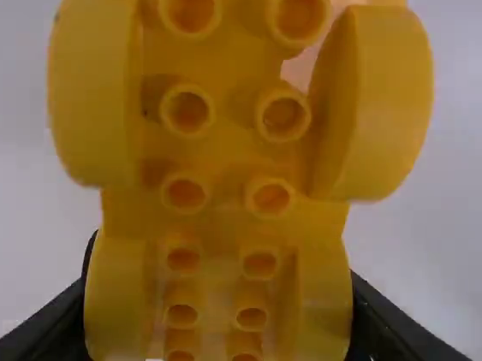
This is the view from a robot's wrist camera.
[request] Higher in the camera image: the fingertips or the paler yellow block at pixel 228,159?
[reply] The paler yellow block at pixel 228,159 is higher in the camera image.
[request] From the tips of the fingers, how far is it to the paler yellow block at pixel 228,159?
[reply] 0.045 m away.
